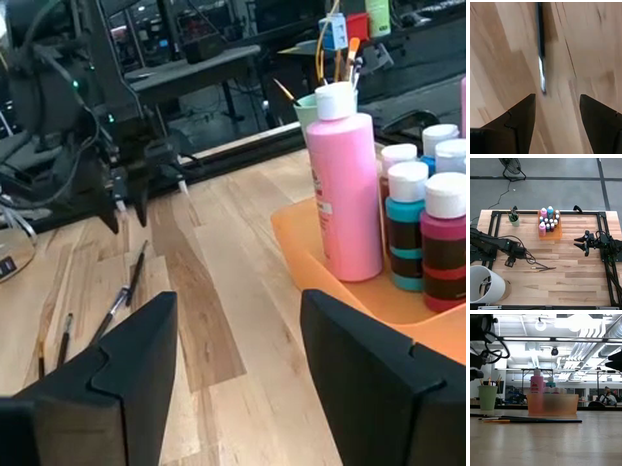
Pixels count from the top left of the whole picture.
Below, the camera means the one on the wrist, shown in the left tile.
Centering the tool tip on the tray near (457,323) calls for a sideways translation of 122 millimeters right.
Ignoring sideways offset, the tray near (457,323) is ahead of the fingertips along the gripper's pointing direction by 94 millimeters.
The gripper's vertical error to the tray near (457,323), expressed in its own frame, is 66 millimeters down.
